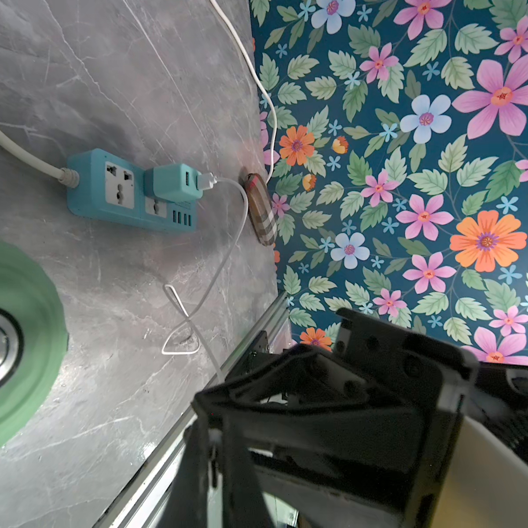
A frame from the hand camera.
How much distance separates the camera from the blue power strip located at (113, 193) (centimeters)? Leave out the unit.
25.9

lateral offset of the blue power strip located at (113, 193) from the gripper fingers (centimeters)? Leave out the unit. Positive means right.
-9.4

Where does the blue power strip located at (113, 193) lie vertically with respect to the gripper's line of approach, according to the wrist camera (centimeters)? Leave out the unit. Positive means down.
-2.4

